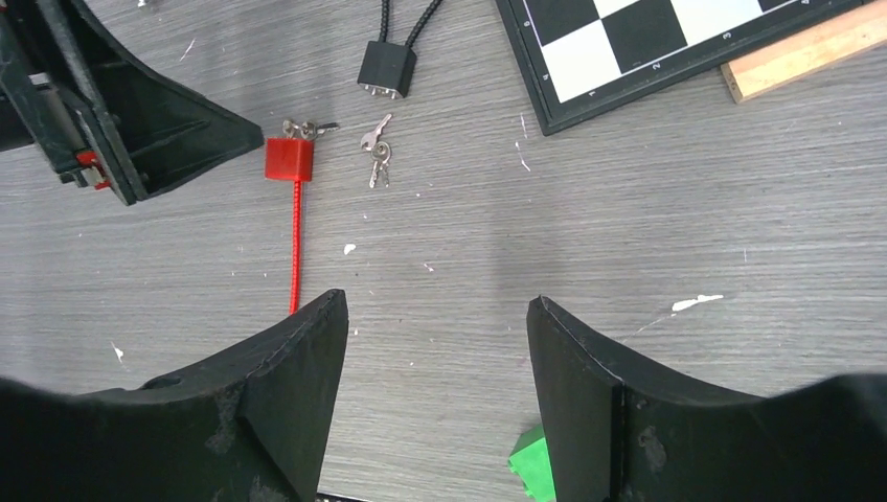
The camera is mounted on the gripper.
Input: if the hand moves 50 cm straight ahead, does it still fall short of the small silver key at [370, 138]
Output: No.
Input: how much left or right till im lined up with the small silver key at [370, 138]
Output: Left 0.05 m.
